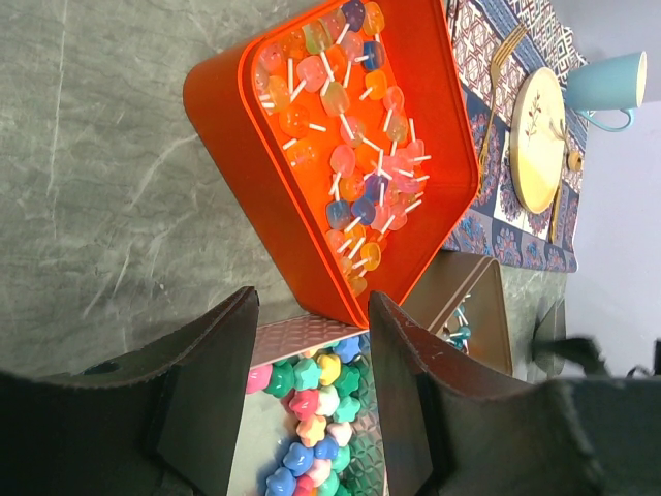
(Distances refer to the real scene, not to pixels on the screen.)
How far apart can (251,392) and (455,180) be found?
0.803 feet

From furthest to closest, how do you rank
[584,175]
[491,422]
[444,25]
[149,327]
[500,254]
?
1. [584,175]
2. [500,254]
3. [444,25]
4. [149,327]
5. [491,422]

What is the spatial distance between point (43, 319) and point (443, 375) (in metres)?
0.181

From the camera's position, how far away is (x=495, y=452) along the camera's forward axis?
0.045m

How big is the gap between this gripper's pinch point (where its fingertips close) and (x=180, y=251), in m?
0.105

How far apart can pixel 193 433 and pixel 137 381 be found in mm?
25

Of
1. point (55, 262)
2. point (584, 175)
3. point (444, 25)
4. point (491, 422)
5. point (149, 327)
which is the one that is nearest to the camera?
point (491, 422)

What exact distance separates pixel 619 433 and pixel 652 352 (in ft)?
3.162

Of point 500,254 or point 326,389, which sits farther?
point 500,254

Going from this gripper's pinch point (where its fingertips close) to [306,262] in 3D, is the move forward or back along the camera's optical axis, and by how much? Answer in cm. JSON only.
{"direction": "forward", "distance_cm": 9.3}

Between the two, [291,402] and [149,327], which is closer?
[149,327]

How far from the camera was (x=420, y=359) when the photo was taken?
0.276ft

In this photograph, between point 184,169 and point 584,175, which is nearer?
point 184,169

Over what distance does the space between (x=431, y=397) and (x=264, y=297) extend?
21.3 cm

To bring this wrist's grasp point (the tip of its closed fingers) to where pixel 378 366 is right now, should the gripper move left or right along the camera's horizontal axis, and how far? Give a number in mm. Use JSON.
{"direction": "right", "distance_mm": 20}

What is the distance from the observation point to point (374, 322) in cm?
13.0

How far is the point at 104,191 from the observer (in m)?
0.190

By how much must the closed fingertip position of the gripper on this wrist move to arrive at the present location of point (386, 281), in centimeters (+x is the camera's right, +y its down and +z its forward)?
(4.9, 0.5, 15.3)

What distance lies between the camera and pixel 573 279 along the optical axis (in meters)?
0.866

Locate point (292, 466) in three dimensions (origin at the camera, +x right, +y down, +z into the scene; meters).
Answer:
(-0.026, 0.152, 0.283)

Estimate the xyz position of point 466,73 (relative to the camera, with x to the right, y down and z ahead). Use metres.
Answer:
(0.146, -0.187, 0.426)

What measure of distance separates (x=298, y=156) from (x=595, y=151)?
33.85 inches

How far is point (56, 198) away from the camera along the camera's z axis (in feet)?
0.578

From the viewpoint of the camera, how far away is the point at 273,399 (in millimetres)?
281

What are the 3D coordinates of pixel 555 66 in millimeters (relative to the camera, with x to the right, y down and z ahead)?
(355, -289, 628)

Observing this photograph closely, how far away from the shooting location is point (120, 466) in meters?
0.058

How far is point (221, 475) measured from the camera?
0.339 feet
